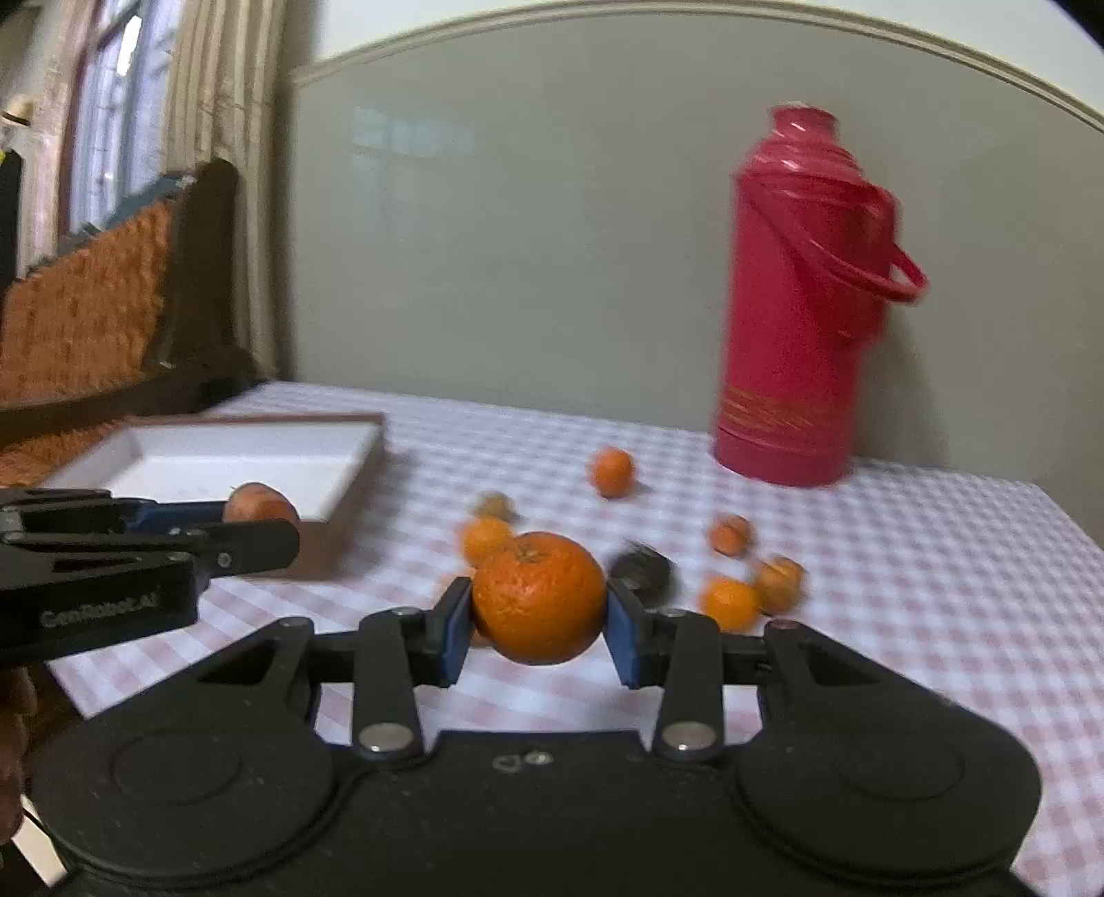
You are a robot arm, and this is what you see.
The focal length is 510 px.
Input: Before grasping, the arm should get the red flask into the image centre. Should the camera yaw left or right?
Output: Right.
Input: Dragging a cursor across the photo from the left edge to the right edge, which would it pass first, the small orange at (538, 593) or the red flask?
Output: The small orange.
